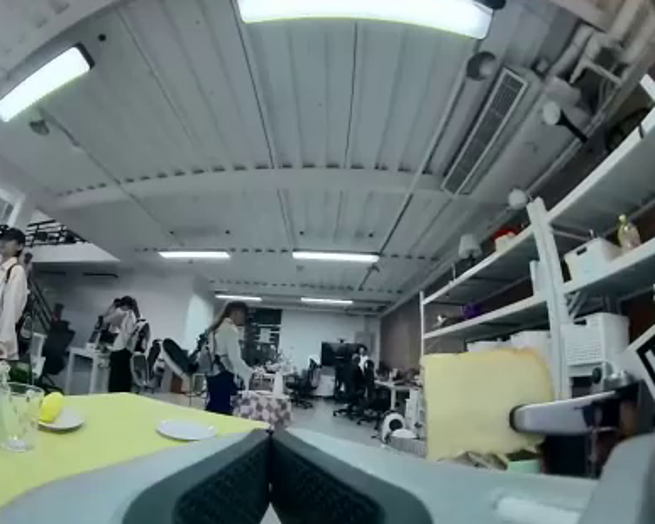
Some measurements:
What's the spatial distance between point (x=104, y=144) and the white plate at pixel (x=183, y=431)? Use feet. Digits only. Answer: 10.0
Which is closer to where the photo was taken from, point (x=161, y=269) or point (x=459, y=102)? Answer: point (x=459, y=102)
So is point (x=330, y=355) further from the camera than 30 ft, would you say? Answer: no
